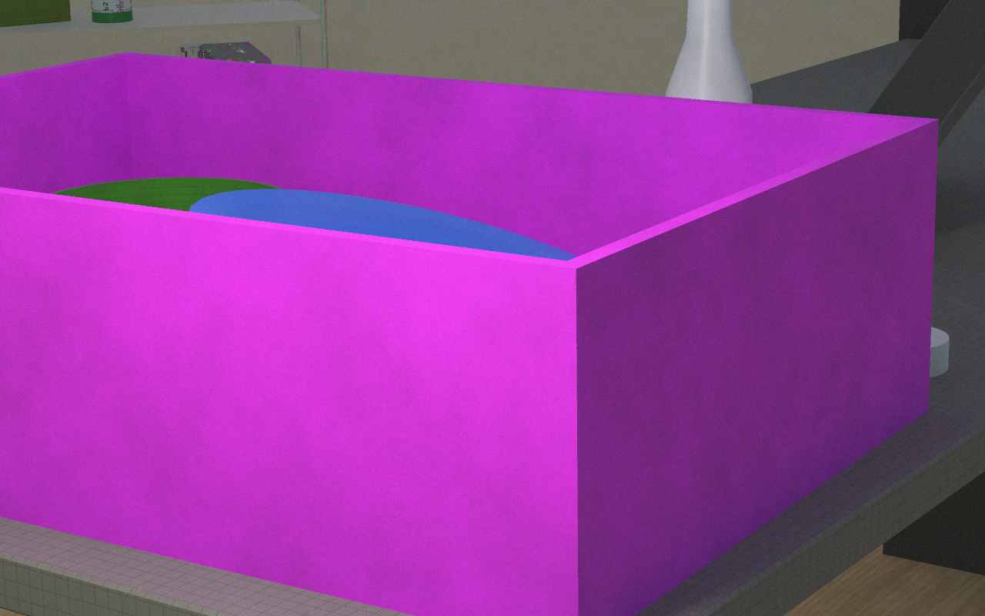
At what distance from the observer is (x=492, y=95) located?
136.4cm

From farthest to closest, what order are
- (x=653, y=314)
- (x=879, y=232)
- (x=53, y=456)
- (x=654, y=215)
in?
1. (x=654, y=215)
2. (x=879, y=232)
3. (x=53, y=456)
4. (x=653, y=314)

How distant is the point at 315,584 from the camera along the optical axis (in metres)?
1.010

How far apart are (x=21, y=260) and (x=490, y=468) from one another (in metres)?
0.277

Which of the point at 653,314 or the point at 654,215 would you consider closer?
the point at 653,314

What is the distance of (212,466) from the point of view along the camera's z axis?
1028 millimetres

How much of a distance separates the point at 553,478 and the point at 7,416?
0.320 metres

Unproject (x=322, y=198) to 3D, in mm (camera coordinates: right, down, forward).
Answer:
(-96, -62, 1238)

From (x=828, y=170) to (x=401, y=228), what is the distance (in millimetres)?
264

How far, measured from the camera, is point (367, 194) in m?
1.434

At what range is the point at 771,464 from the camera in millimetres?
1084

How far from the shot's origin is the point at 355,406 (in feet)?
3.193

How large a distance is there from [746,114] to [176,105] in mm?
434

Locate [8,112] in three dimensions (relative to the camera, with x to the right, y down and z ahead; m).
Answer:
(-0.317, -0.128, 1.430)

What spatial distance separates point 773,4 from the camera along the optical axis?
3816 millimetres

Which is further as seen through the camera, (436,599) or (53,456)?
(53,456)

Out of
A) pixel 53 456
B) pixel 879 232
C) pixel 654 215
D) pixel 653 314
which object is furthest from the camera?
pixel 654 215

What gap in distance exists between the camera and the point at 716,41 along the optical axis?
1.497 m

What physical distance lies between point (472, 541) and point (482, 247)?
31.8cm

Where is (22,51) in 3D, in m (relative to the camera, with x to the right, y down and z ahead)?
(-1.017, -0.554, 4.738)

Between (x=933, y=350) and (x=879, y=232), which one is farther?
(x=933, y=350)

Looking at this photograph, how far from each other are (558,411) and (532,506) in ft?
0.152

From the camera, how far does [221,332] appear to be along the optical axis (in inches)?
39.61
